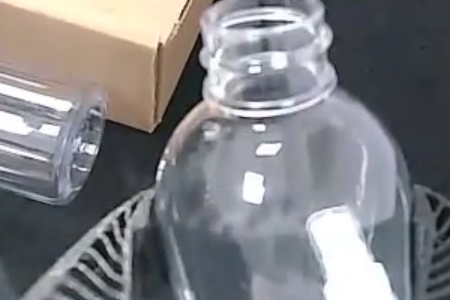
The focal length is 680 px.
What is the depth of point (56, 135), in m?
0.21
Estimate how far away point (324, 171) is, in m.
0.11
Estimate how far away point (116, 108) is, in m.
0.24
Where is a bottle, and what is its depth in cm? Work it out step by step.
Location: (282, 203)
Opposite edges: (158, 224), (408, 224)
Apparent span = 408 - 158 = 250 px
Physical span ≈ 4.2 cm
Distance = focal length × physical span / apparent span = 680 × 4.2 / 250 = 11.4 cm
